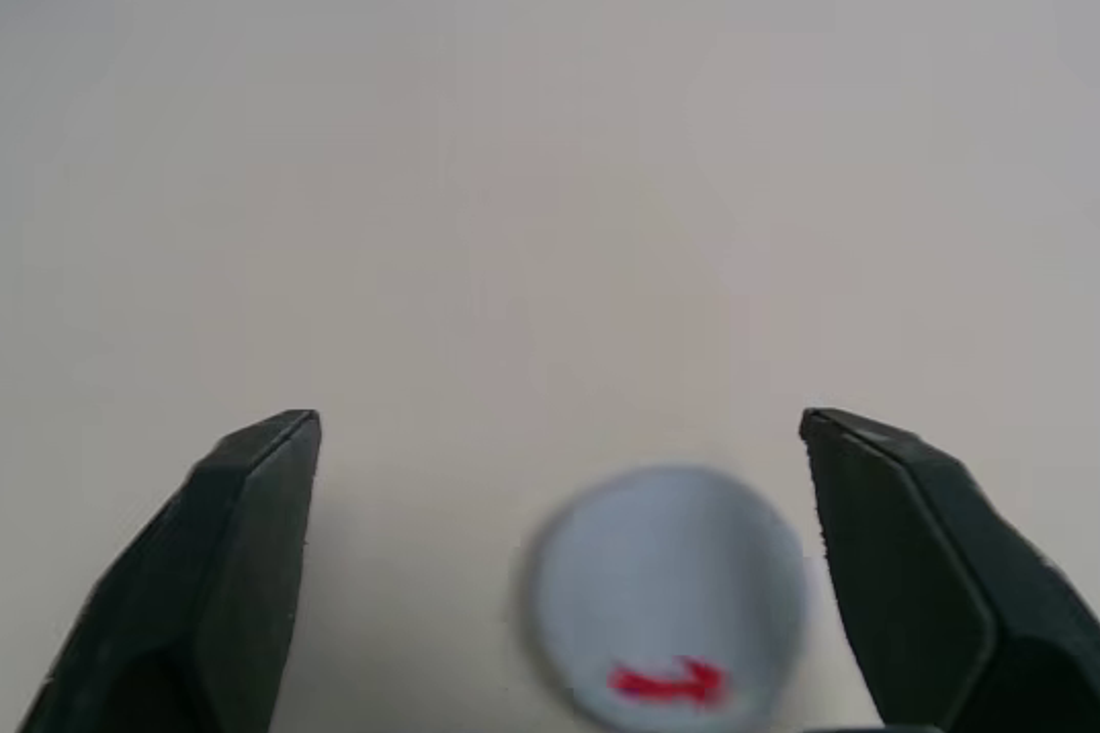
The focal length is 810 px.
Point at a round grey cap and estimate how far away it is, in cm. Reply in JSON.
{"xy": [670, 598], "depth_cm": 14.0}
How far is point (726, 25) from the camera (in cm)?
22.3
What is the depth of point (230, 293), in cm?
22.5
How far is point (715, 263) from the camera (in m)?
0.179
